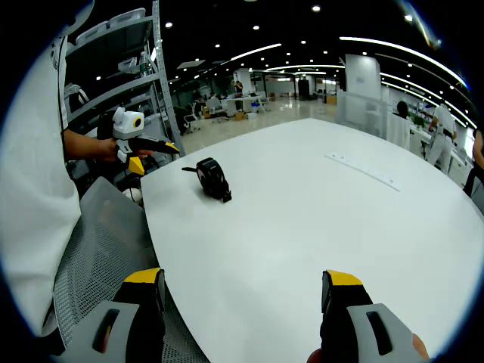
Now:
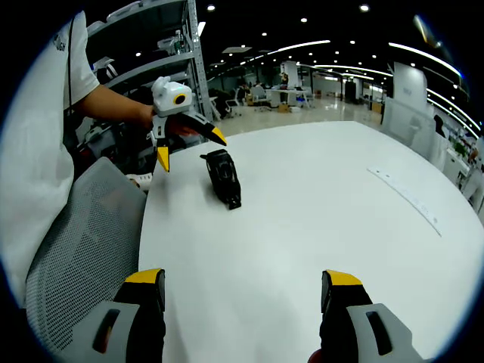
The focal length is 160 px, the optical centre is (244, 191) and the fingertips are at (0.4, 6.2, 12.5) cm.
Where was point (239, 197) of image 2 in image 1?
[229, 192]
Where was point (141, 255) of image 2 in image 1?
[159, 263]
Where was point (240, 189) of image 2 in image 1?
[228, 186]
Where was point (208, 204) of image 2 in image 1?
[204, 203]
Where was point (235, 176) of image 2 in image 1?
[223, 177]
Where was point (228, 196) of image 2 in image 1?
[221, 192]
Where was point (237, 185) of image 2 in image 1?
[226, 183]
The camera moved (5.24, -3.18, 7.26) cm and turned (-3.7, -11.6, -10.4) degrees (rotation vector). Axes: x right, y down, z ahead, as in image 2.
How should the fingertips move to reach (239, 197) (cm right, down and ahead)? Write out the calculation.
In image 1: (229, 192)
Lens distortion: small
With the camera's turn undone = (229, 192) rotated by (3.7, 11.6, 10.4) degrees = (262, 182)
Shift in x = 262 - 239 = 23 px
Pixels from centre = 262 - 244 = 18 px
Depth = (focal length * move right - pixels from centre * move ahead) / shift = (160 * 5.24 - 18 * 7.26) / 23 = (838.4 - 130.68) / 23 = 707.72 / 23 = 30.8 cm
Right of the camera = (x - centre x) * depth / focal length = (239 - 244) * 30.8 / 160 = -1.0 cm
Down from the camera = (y - centre y) * depth / focal length = (197 - 191) * 30.8 / 160 = 1.2 cm
Offset = (right, down, depth) - fingertips = (-1.0, 1.2, 30.8) - (0.4, 6.2, 12.5) = (-1.4, -5.0, 18.3) cm
Between the fingers? no
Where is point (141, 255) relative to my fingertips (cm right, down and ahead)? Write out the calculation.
In image 1: (159, 263)
Lens distortion: too large to triangulate
Depth by eye ~ 22.2 cm
Right of the camera ~ -17.9 cm
Down from the camera ~ 11.2 cm
Offset = (right, down, depth) - fingertips = (-17.9, 11.2, 22.2) - (0.4, 6.2, 12.5) = (-18.3, 5.0, 9.7) cm
Between the fingers? no
